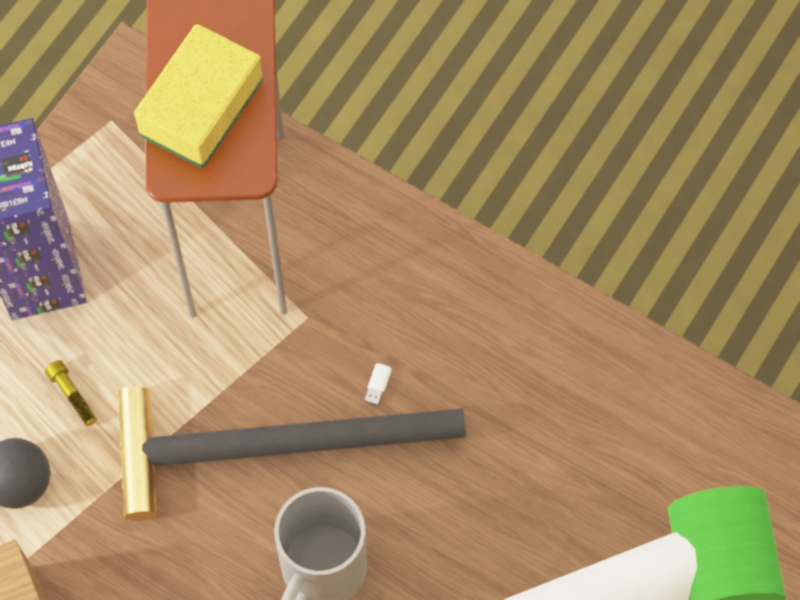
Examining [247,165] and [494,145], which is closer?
[247,165]

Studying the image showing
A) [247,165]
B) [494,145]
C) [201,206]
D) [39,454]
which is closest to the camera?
[247,165]

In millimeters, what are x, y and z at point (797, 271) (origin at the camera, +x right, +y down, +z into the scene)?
(546, -39, 2778)

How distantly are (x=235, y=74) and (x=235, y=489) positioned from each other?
38.7cm

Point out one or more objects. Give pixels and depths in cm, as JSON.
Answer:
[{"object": "hammer", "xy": [254, 442], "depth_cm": 169.2}, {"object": "sponge", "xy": [199, 96], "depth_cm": 148.9}]

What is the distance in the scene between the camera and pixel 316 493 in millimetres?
1601

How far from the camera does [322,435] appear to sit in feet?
5.558

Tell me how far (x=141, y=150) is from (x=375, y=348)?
0.286 metres

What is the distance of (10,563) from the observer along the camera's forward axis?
1.593 metres

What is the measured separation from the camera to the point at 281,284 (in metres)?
1.703

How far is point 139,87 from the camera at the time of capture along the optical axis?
1851 mm

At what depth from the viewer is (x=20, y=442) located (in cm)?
166.5

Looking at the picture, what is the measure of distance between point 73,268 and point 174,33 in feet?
0.820

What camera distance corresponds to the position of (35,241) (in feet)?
5.358

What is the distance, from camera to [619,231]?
280.1cm

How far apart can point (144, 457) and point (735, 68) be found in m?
1.472

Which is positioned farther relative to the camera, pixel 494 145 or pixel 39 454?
pixel 494 145

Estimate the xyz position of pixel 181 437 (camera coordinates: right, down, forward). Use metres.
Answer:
(-0.183, 0.115, 1.695)
